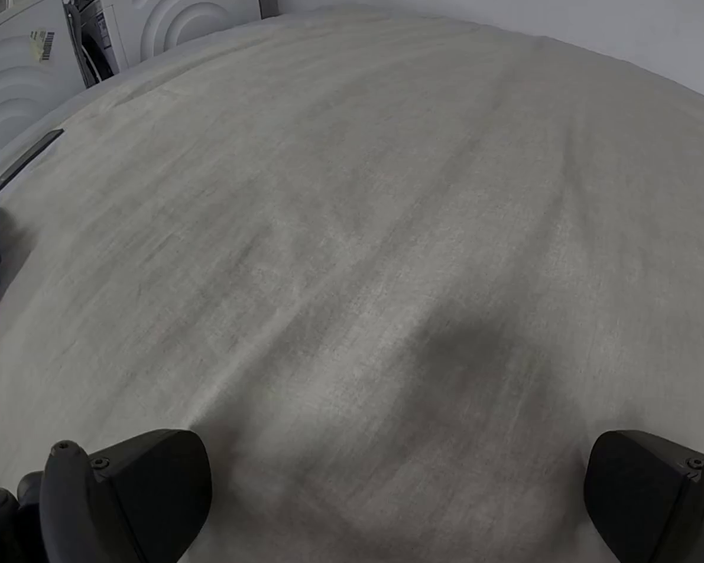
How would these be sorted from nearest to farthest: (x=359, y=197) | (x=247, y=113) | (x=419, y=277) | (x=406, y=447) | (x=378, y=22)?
1. (x=406, y=447)
2. (x=419, y=277)
3. (x=359, y=197)
4. (x=247, y=113)
5. (x=378, y=22)

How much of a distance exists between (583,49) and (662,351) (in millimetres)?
748

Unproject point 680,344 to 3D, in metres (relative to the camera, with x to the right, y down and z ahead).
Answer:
(0.123, 0.026, 0.084)

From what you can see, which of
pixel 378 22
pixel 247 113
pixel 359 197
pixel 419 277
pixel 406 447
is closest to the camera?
pixel 406 447

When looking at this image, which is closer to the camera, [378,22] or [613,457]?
[613,457]

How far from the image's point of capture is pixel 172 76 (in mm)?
385

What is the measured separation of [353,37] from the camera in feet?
1.381

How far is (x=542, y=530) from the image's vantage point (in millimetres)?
62

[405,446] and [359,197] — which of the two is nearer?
[405,446]

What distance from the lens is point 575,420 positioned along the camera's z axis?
0.079m

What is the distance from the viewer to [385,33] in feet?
1.438

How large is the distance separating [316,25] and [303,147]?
57.9cm

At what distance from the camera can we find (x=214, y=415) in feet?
0.314

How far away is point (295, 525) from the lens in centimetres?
7.4

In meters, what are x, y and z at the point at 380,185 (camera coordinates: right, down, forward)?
(0.013, -0.046, 0.155)

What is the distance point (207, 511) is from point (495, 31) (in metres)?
0.797

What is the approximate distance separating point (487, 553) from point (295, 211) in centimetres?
14.7

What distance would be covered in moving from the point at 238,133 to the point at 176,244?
4.24 inches

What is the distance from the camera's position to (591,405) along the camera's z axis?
81 millimetres

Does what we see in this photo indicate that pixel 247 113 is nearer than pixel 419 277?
No

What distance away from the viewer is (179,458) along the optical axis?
71 millimetres

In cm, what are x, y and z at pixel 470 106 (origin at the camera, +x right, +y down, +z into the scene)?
(8.2, -12.7, 20.9)

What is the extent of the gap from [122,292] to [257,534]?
118mm
